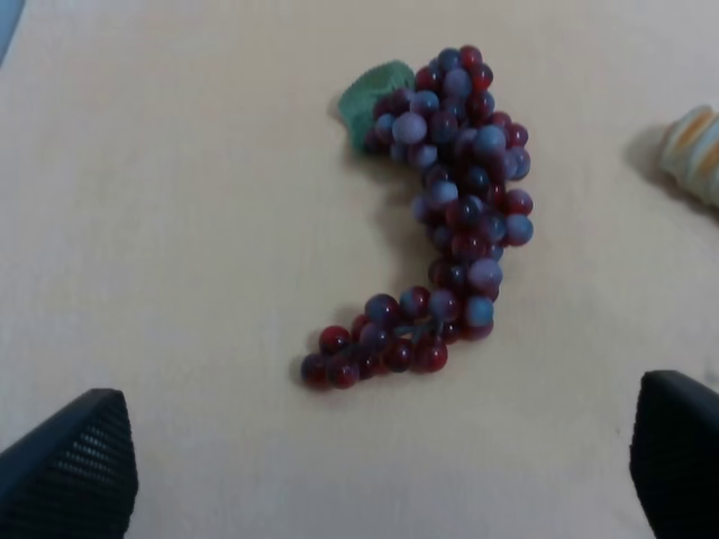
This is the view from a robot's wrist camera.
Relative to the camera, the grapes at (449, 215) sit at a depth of 38.0 cm.
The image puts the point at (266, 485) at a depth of 35.1 cm.
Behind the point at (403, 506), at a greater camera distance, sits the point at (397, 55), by 17.3 cm.
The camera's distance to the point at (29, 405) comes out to 37.3 cm.
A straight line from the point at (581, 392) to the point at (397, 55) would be 28.5 cm long.
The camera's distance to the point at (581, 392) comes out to 37.7 cm.
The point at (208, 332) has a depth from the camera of 39.6 cm.
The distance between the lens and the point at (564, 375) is 38.2 cm.
